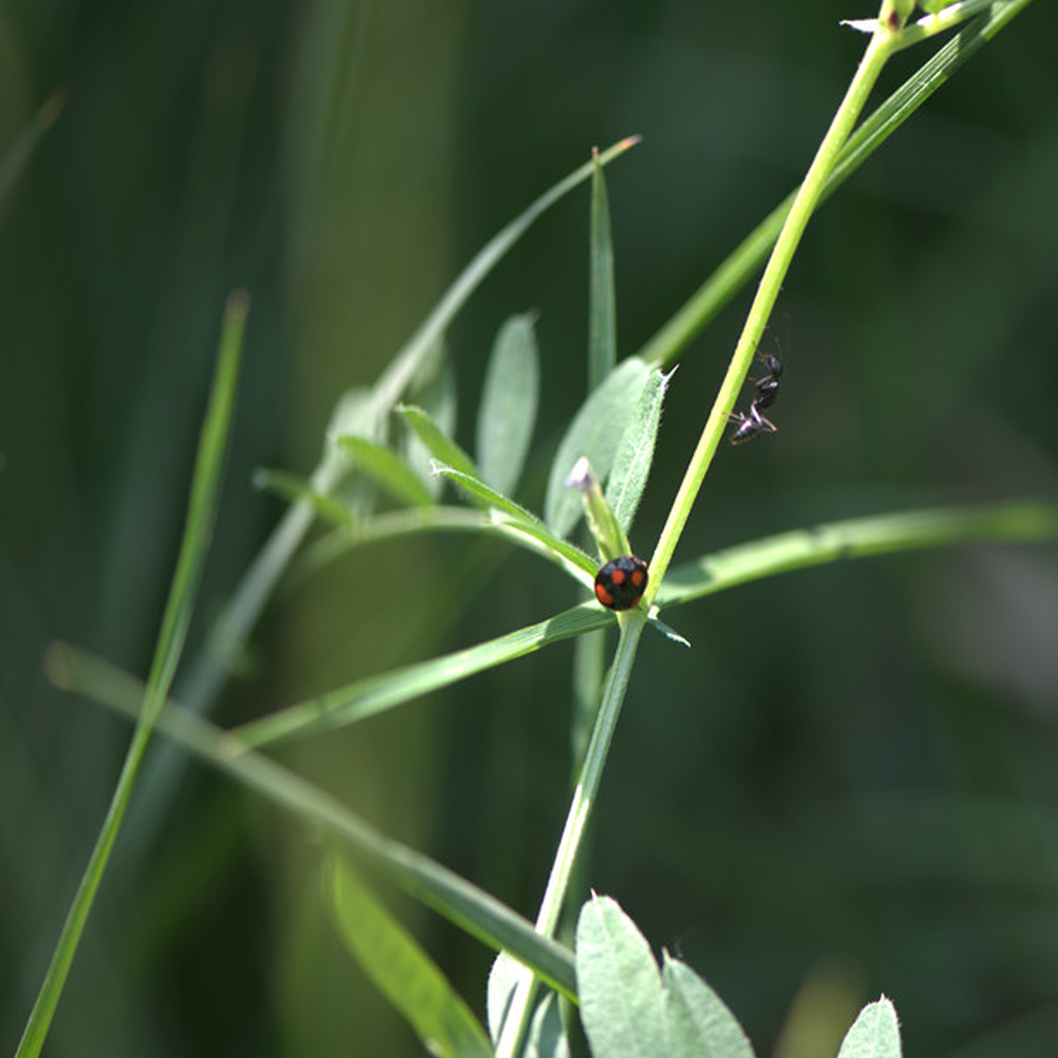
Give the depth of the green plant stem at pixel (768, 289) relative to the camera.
~0.155 m
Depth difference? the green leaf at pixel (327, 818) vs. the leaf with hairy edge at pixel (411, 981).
~0.022 m
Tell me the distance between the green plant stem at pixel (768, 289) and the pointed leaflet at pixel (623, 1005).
~0.055 m
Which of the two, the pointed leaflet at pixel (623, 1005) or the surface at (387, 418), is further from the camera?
The surface at (387, 418)
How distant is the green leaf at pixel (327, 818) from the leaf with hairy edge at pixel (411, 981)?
~0.026 m
